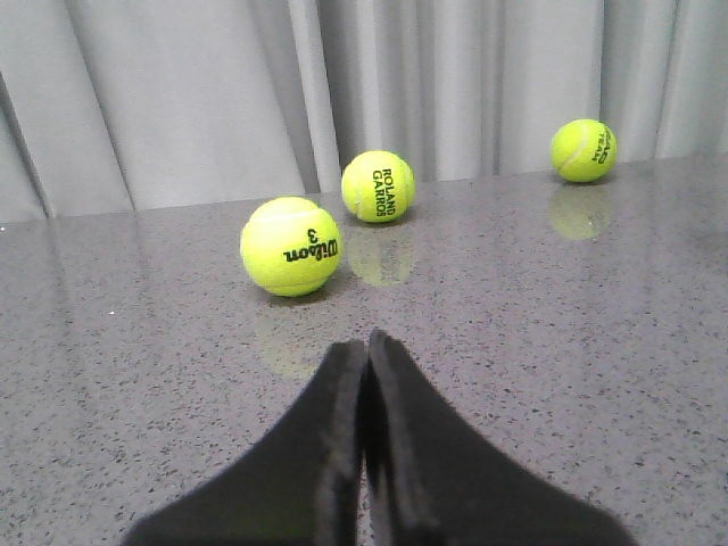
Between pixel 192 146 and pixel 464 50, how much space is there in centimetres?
31.8

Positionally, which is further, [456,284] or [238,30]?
[238,30]

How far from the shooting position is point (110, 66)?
592mm

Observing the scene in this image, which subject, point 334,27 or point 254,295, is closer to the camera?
point 254,295

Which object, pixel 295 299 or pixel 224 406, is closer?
pixel 224 406

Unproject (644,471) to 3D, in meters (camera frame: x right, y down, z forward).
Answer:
(0.106, 0.085, 0.214)

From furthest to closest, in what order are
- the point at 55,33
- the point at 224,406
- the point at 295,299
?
the point at 55,33
the point at 295,299
the point at 224,406

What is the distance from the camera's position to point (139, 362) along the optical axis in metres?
0.322

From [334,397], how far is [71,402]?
254 millimetres

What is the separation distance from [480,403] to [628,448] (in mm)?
63

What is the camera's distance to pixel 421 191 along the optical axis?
2.035 ft

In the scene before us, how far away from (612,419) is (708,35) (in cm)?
56.4

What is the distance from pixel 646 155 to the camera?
669 mm

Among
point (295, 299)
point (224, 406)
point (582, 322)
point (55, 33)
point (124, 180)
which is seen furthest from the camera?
point (124, 180)

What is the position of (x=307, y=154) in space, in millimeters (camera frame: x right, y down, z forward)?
(-68, -111, 659)

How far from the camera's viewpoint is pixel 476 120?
0.642 m

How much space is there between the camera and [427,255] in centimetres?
44.0

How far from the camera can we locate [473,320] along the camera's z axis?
0.334 meters

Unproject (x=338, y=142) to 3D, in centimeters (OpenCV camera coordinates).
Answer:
(-3.1, -12.4, 65.7)

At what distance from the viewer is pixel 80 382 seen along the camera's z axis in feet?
1.012

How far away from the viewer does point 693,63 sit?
63.4 cm

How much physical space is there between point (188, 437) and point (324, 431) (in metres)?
0.201

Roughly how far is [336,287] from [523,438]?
0.625 ft
